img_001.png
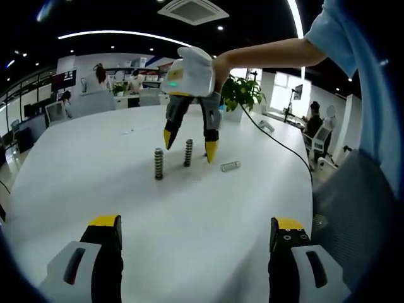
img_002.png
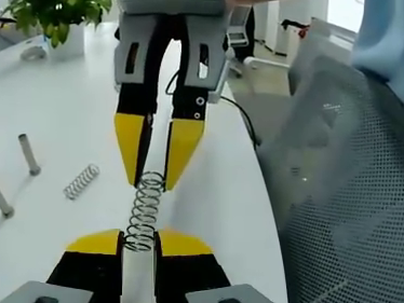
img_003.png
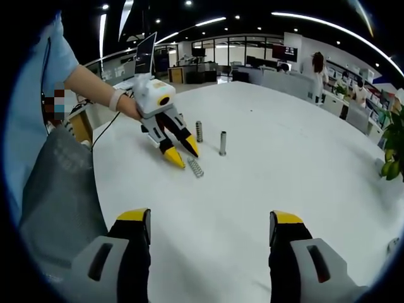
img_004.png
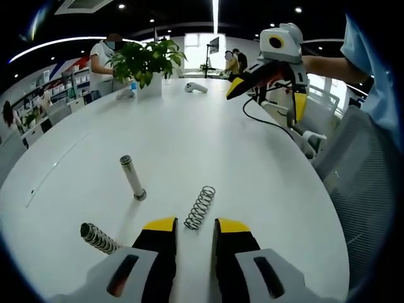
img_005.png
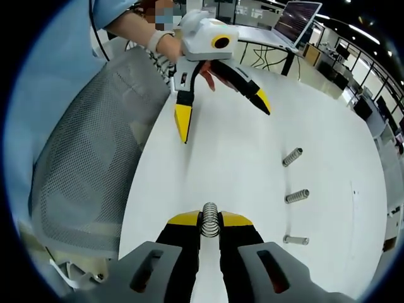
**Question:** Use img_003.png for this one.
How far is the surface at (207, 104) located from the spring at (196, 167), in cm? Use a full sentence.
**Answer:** The surface at (207, 104) and the spring at (196, 167) are 38.1 centimetres apart.

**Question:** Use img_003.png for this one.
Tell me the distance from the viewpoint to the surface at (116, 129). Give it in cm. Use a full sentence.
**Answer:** Relative to the camera, the surface at (116, 129) sits at a depth of 44.5 centimetres.

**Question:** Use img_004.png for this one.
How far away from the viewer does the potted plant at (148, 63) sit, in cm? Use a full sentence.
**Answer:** By my estimate, the potted plant at (148, 63) is 46.2 centimetres from the camera.

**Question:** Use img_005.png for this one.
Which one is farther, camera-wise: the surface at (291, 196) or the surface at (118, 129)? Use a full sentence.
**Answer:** Of the surface at (291, 196) and the surface at (118, 129), the one farther from the camera is the surface at (118, 129).

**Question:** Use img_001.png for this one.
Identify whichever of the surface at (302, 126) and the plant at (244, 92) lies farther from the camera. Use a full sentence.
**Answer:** Looking at the surface at (302, 126) and the plant at (244, 92), the one further back is the surface at (302, 126).

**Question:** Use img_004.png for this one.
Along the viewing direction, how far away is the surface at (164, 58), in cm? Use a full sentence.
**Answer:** The surface at (164, 58) has a depth from the camera of 48.8 centimetres.

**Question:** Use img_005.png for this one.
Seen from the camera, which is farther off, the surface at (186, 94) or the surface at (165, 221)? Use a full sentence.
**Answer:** Seen from the camera, of the surface at (186, 94) and the surface at (165, 221) the further one is the surface at (165, 221).

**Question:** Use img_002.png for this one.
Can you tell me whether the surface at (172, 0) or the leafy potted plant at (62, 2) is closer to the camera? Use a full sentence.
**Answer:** Looking at the surface at (172, 0) and the leafy potted plant at (62, 2), the camera sits closer to the surface at (172, 0).

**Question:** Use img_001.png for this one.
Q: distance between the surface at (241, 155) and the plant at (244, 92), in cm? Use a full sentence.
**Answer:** The distance from the surface at (241, 155) to the plant at (244, 92) is 53.4 centimetres.

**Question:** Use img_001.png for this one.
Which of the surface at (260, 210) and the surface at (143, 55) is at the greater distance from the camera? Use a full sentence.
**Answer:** Seen from the camera, of the surface at (260, 210) and the surface at (143, 55) the further one is the surface at (143, 55).

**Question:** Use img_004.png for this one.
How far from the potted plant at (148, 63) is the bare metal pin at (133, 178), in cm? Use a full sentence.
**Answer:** The 3D distance between the bare metal pin at (133, 178) and the potted plant at (148, 63) comes to 58.1 centimetres.

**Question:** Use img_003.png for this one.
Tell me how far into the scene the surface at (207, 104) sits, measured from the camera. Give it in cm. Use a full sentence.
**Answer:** The estimated depth of the surface at (207, 104) from the camera is 56.5 centimetres.

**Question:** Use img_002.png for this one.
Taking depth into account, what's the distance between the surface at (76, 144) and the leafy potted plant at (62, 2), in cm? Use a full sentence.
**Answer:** The distance of the surface at (76, 144) from the leafy potted plant at (62, 2) is about 54.8 centimetres.

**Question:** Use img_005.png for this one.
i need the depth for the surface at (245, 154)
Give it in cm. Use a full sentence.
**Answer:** The surface at (245, 154) is at a depth of 25.0 centimetres.

